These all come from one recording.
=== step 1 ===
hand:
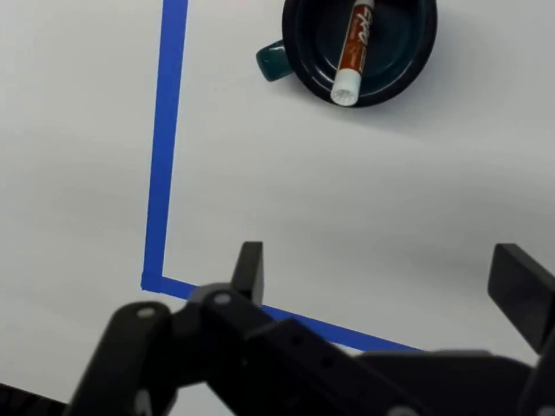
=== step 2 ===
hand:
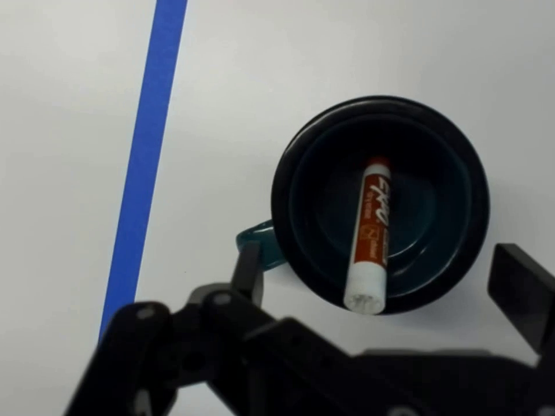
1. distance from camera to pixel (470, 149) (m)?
0.188 m
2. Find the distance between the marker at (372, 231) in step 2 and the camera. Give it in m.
0.206 m
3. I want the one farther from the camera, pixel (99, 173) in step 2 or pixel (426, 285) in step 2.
Pixel (99, 173) in step 2
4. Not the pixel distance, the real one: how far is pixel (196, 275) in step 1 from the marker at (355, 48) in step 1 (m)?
0.316 m
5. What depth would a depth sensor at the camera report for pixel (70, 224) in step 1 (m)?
0.511 m
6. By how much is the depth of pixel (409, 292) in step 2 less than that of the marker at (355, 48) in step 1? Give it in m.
0.092 m
